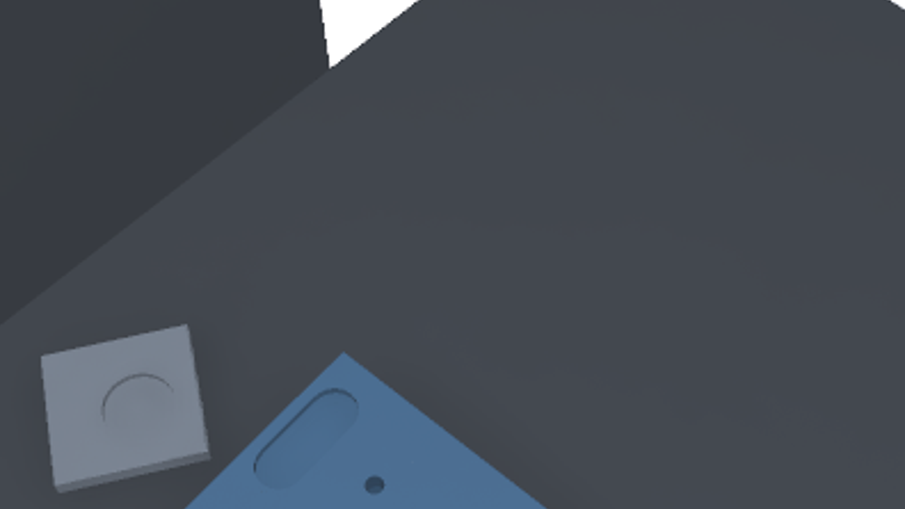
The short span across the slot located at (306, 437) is 2cm.
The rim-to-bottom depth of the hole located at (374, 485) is 1cm.
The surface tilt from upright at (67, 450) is 90 deg.
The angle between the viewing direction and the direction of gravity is 32 deg.
